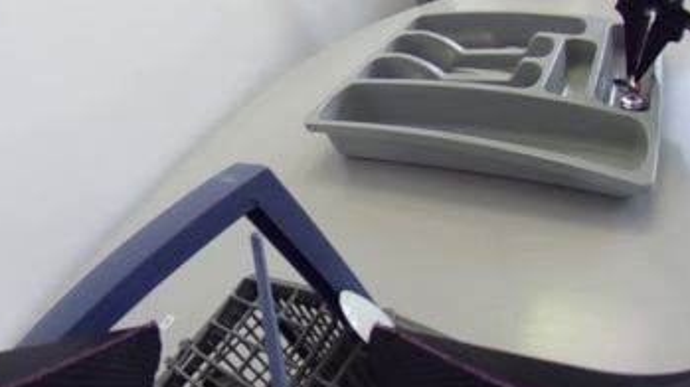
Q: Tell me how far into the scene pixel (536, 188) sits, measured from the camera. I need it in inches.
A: It's roughly 14 in from the lens.
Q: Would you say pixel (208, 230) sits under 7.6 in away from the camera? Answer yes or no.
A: yes
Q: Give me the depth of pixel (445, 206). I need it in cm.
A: Roughly 39 cm from the viewpoint.
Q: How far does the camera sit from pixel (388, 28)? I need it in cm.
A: It's 80 cm away.
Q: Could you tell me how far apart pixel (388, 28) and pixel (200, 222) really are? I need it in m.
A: Around 0.76 m.
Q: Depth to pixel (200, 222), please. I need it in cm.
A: It's about 12 cm away.
